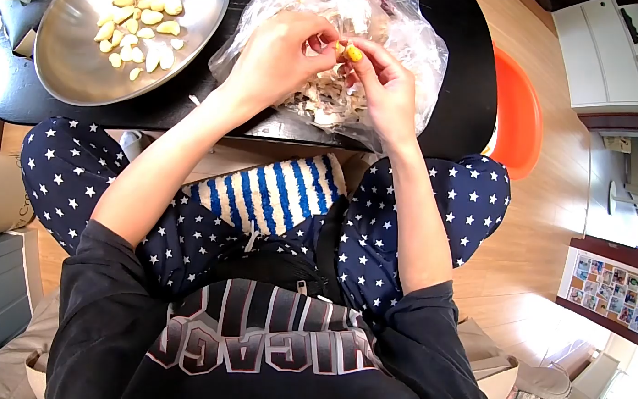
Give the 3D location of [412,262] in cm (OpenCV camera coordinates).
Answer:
(12.1, 7.6, 33.8)

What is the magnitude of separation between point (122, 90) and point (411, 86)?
1.123 feet

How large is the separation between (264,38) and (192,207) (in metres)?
0.265

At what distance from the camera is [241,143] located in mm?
749

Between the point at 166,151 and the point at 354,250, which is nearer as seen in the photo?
the point at 166,151

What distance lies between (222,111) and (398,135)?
0.171 meters

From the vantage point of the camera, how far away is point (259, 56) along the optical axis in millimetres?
213

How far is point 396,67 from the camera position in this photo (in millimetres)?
257

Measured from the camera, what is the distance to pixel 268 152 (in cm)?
78.7

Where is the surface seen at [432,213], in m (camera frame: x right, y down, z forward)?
(0.135, 0.015, 0.315)

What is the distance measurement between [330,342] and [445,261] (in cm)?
18.4

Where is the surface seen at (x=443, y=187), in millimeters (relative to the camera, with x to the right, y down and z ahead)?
(174, -20, 366)

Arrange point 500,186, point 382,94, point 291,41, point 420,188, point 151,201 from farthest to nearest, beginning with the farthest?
point 500,186 → point 420,188 → point 382,94 → point 151,201 → point 291,41

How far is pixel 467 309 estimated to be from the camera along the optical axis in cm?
104.8

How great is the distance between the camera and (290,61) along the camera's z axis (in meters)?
0.225

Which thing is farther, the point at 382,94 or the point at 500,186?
the point at 500,186

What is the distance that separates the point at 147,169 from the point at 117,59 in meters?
0.202

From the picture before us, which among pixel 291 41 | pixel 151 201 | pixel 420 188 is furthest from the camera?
pixel 420 188

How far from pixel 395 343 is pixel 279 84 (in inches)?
11.86

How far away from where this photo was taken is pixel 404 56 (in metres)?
0.304

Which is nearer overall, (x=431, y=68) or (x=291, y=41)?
(x=291, y=41)

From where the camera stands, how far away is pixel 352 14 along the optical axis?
11.70 inches

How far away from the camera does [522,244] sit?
1078 millimetres
